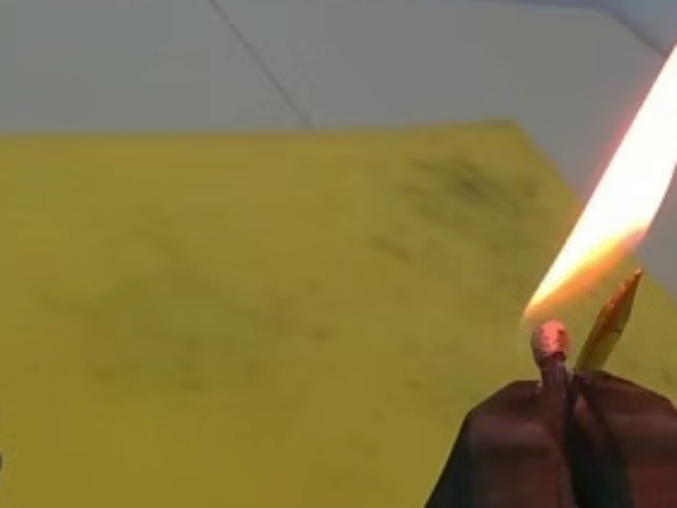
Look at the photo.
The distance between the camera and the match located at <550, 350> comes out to 103 millimeters.
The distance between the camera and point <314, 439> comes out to 312 millimeters.
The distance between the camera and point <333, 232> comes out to 411 millimeters.
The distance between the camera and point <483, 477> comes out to 71 millimeters.
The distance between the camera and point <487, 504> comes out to 69 millimeters.
